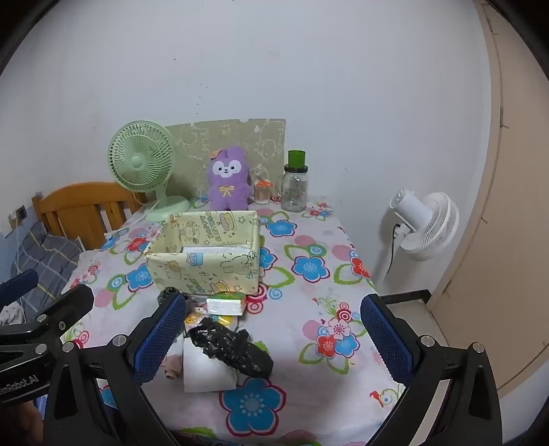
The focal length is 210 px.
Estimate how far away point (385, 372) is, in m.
0.233
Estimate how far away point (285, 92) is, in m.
0.584
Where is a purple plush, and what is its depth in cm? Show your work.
Position in the image: (229, 191)
Edge pixels: (208, 179), (247, 177)
Apparent size = sqrt((247 - 208)^2 + (179 - 177)^2) = 39 px
Physical size ≈ 12.6 cm
Distance from the camera = focal length * physical size / apparent size = 210 * 12.6 / 39 = 67.8 cm
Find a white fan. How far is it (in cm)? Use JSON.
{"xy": [431, 220], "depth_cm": 60.3}
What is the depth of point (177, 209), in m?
0.654
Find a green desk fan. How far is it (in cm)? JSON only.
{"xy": [141, 154], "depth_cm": 46.0}
